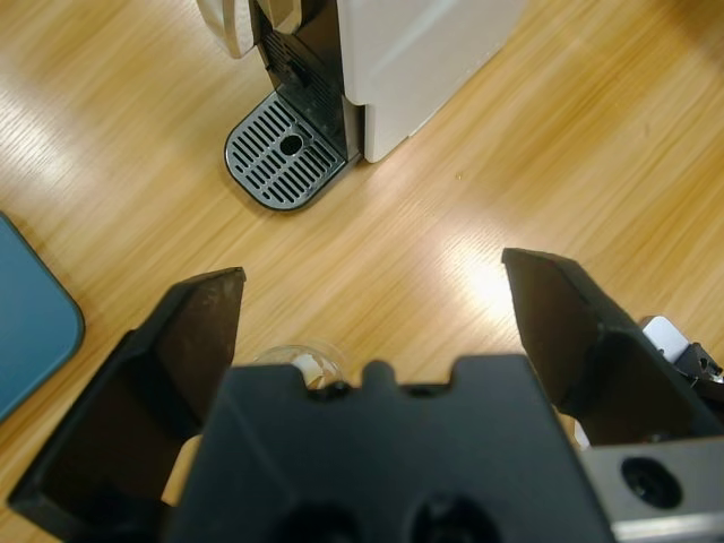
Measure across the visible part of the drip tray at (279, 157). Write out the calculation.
Real span ≈ 8.3 cm
Edges: (242, 121), (314, 193)
Span in pixels = sqrt((314 - 242)^2 + (193 - 121)^2) = 102 px
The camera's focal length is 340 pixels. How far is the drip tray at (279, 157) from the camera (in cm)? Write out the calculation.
Distance from the camera = focal length * real span / span in pixels = 340 * 8.3 / 102 = 27.7 cm
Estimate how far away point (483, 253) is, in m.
0.299
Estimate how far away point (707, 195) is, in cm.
30.8
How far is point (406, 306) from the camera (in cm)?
29.5
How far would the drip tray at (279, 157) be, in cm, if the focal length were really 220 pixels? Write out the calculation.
Distance from the camera = focal length * real span / span in pixels = 220 * 8.3 / 102 = 17.9 cm
